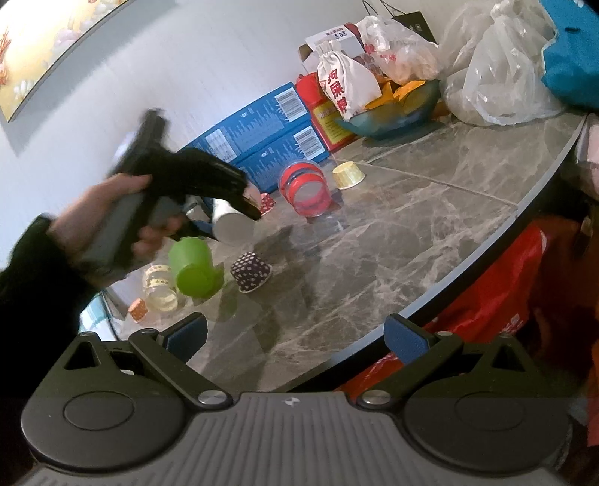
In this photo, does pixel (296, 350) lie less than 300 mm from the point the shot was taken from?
yes
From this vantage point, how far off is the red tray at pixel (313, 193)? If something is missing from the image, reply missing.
missing
